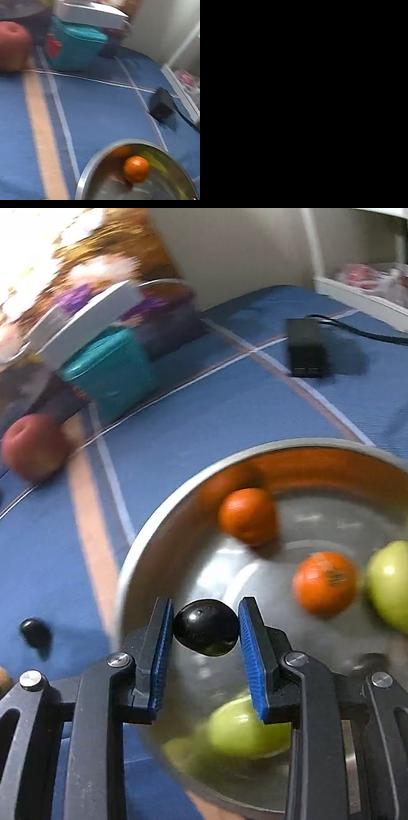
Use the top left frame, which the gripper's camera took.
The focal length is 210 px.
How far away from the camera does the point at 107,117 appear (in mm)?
333

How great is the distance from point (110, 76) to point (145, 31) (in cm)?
25.4

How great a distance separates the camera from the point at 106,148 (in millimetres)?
241

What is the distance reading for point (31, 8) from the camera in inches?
13.08

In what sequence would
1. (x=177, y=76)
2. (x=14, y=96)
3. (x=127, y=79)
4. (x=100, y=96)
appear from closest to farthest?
(x=14, y=96) < (x=100, y=96) < (x=127, y=79) < (x=177, y=76)

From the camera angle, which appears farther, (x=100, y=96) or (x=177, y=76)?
(x=177, y=76)

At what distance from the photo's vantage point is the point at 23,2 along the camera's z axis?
318mm

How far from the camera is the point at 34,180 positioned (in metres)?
0.199

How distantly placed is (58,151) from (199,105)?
54.1 cm

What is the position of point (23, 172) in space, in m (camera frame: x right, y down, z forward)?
(-0.081, 0.078, 0.198)

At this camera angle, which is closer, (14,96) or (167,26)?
(14,96)

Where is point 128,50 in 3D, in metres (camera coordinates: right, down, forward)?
(0.088, -0.147, 0.589)

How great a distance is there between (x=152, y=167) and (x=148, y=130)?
0.282 feet

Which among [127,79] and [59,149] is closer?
[59,149]

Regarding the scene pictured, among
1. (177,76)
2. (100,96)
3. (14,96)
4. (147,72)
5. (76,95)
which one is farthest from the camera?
(177,76)

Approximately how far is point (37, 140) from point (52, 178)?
51mm

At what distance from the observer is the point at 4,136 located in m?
0.215

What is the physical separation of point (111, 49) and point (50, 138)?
11.64 inches

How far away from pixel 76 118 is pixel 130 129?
10.3 cm

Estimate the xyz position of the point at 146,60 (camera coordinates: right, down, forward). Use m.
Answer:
(0.144, -0.126, 0.614)

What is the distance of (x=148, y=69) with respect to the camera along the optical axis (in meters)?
0.573

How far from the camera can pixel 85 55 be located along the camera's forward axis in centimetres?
35.5

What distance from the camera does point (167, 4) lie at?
53.7 cm
